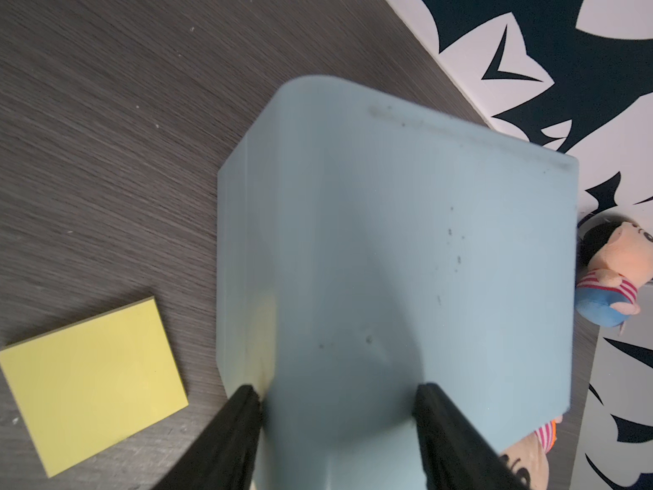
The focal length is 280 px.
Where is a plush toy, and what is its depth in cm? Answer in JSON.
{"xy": [620, 250], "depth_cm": 46.7}
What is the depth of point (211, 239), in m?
0.214
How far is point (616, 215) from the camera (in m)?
0.504
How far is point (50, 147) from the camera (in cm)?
16.9
